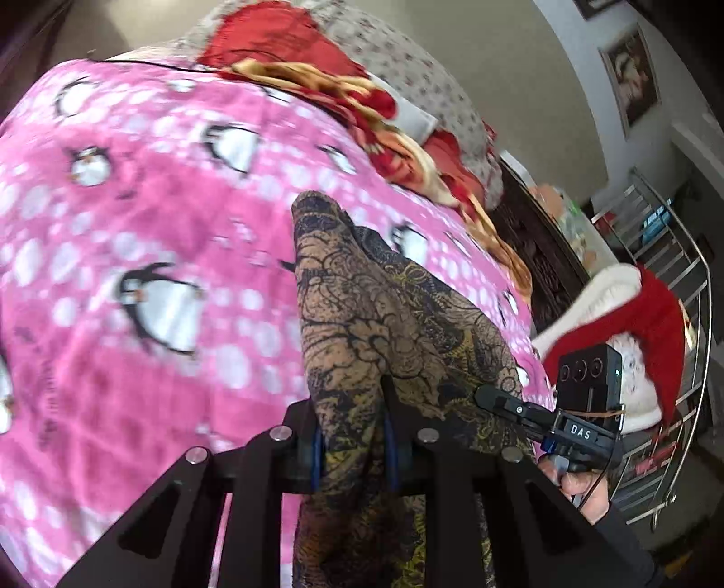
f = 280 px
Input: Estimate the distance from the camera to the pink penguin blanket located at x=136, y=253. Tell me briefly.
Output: Looks like 11.4 cm.
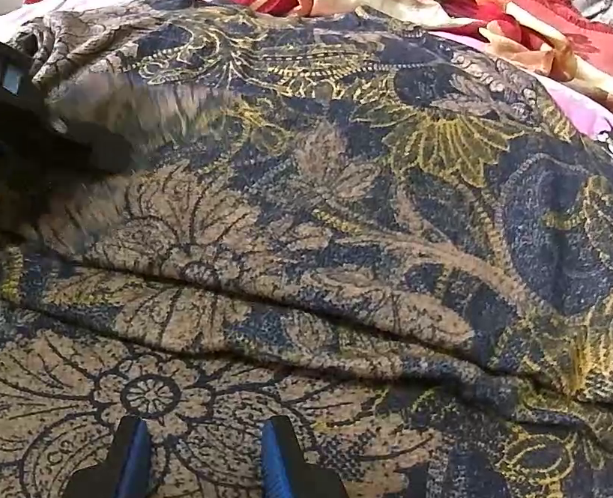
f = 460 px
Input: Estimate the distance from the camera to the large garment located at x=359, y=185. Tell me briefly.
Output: Looks like 18.2 cm.
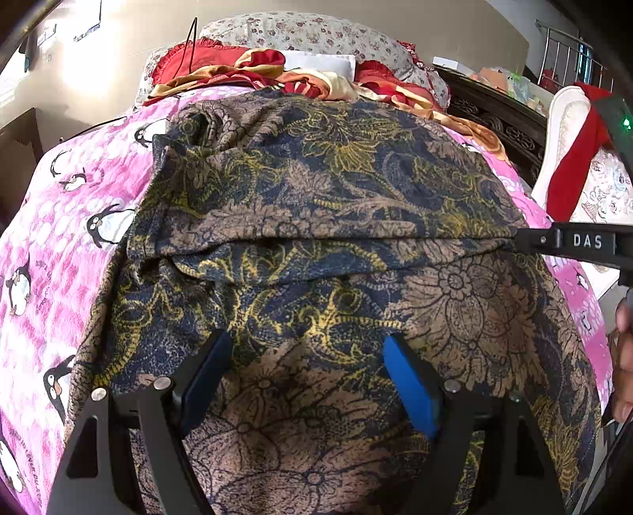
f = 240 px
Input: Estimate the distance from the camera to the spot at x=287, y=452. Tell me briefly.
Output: Looks like 8.0 cm.
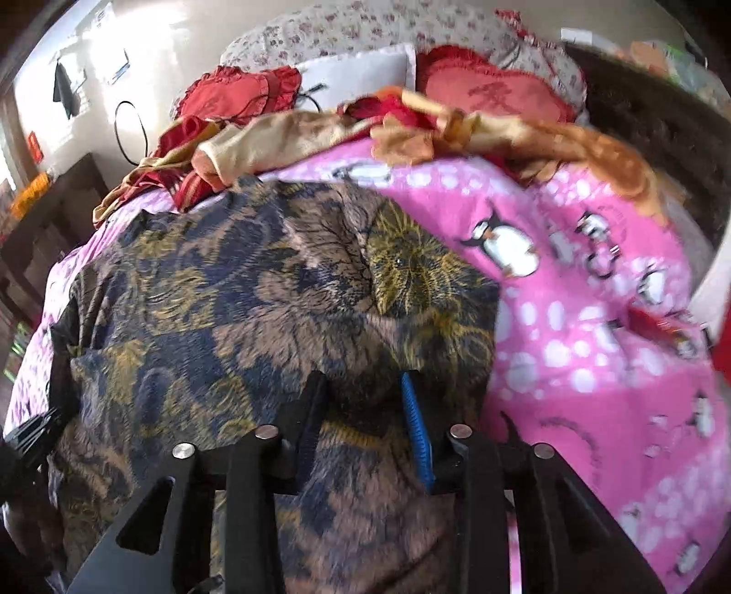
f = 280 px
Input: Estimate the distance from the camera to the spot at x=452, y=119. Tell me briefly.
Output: Looks like 21.1 cm.
